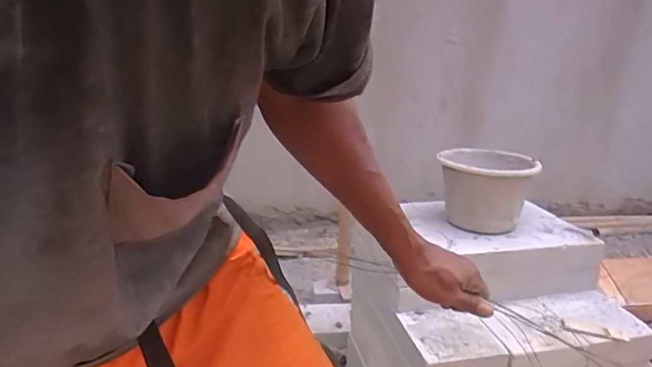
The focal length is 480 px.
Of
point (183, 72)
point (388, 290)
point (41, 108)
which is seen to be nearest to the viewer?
point (41, 108)

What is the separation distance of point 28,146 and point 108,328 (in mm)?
153

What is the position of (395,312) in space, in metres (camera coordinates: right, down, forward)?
(0.171, 0.316, 1.173)

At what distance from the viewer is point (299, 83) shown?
1.114ft

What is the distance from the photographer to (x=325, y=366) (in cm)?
55.6

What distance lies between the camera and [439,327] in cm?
113.6

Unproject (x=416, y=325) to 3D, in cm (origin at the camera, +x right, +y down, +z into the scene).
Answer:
(21.4, 33.6, 112.9)

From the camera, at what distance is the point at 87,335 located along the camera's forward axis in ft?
0.974

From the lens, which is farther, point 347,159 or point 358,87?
point 347,159

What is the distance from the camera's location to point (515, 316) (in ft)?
3.768

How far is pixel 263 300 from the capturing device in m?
0.557

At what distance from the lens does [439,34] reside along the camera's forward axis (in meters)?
2.414

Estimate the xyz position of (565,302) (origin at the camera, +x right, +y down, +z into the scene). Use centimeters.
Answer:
(61.9, 30.7, 122.6)

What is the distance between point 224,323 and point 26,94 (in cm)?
38.7

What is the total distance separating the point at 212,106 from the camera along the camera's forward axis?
25.9cm

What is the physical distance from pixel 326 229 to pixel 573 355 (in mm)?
1597

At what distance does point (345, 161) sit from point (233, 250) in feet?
0.563

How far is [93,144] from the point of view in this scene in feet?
0.744

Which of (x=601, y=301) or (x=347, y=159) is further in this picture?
(x=601, y=301)

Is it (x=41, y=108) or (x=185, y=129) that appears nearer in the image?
(x=41, y=108)

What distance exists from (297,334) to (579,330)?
0.880 m

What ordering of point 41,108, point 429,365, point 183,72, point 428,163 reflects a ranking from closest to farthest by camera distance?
point 41,108
point 183,72
point 429,365
point 428,163

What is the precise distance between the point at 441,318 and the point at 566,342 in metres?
0.288
